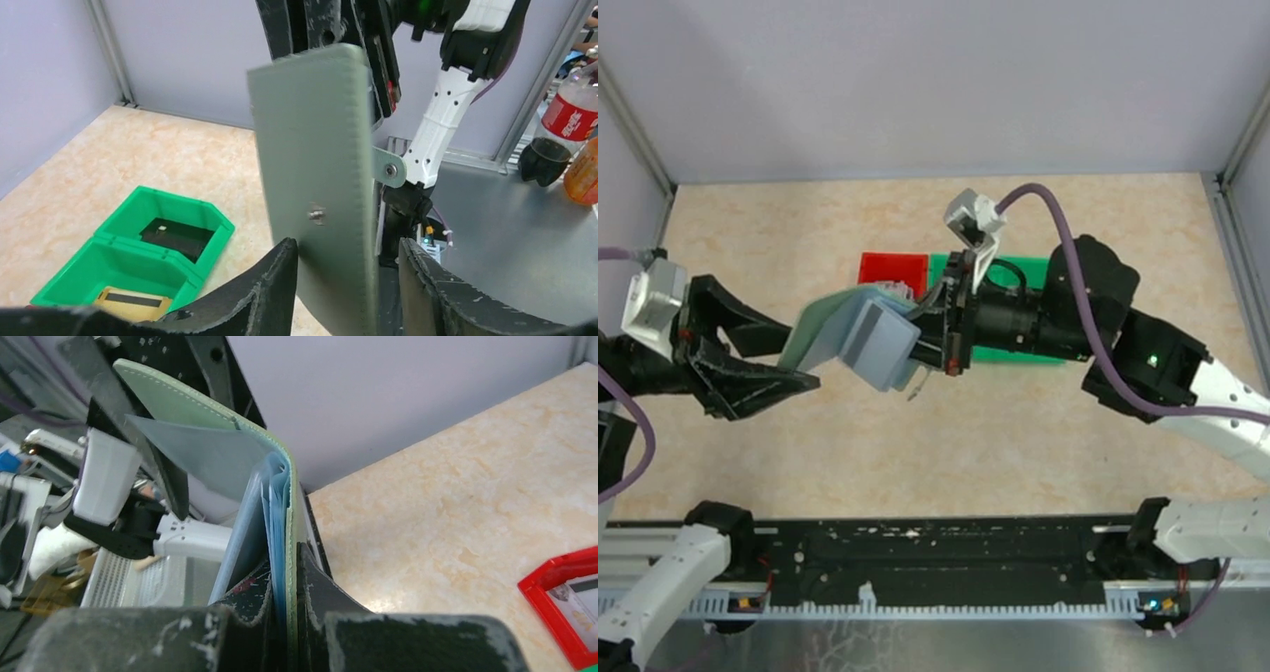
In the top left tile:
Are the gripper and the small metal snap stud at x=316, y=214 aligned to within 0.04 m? Yes.
